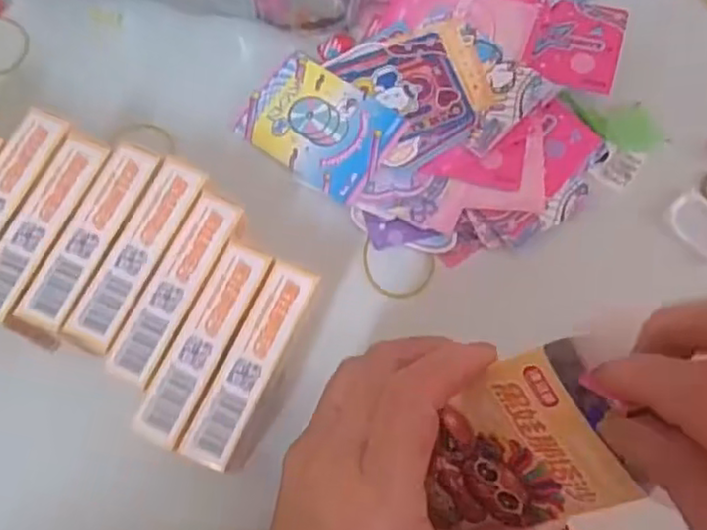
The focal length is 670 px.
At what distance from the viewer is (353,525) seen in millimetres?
216

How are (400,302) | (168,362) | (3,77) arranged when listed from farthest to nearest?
(3,77) → (400,302) → (168,362)

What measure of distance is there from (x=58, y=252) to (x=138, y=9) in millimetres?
189

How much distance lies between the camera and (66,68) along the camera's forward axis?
1.285 feet

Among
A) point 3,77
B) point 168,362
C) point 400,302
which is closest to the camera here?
point 168,362

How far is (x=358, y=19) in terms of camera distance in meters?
0.410

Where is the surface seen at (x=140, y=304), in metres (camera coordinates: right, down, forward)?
(-0.090, 0.017, 0.284)

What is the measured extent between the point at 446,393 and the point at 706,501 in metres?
0.081

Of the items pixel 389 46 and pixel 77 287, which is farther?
pixel 389 46

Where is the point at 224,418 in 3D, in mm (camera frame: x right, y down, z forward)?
(-52, 62, 269)

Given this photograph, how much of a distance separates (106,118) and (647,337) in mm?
308

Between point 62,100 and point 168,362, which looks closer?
point 168,362

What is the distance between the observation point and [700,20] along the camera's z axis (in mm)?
419

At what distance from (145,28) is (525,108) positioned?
0.752 feet

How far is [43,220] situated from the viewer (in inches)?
11.51

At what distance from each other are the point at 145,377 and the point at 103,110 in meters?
0.184

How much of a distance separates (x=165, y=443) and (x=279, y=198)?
0.152 metres

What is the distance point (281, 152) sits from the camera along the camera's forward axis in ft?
1.235

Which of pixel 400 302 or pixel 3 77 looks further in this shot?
pixel 3 77

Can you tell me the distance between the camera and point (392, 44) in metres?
0.394

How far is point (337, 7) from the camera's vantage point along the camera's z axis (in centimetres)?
37.7

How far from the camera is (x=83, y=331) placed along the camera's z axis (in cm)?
27.9

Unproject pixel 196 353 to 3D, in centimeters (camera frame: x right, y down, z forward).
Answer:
(-6.5, 3.7, 27.8)
